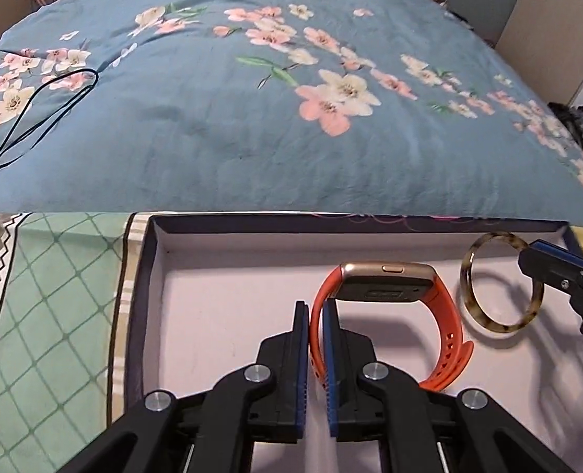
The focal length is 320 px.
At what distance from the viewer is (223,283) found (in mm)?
163

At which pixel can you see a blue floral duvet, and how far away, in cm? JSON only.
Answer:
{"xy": [258, 99], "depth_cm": 33.9}

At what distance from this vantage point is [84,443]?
104 mm

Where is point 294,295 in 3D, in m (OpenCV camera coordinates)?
(0.001, 0.031, 0.165)

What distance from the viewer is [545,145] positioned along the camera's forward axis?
511 millimetres

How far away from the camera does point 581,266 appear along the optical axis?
12.6 centimetres

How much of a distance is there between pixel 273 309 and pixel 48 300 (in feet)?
0.423

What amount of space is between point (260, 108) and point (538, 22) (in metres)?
2.328

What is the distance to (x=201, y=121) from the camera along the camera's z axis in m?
0.317

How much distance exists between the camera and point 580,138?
996 millimetres

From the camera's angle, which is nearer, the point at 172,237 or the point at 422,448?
the point at 422,448

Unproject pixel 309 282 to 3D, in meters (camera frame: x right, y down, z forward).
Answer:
(0.009, 0.025, 0.170)

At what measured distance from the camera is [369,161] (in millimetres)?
344

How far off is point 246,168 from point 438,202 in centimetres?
22.3

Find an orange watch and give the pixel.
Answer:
[441,324]

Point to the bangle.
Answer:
[473,303]

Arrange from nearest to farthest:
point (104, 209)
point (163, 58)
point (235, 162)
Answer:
1. point (104, 209)
2. point (235, 162)
3. point (163, 58)

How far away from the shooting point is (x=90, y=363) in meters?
0.128

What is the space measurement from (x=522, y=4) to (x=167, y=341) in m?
2.720

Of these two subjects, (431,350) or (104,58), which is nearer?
(431,350)

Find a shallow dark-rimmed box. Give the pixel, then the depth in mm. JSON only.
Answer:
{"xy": [138, 308], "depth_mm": 126}
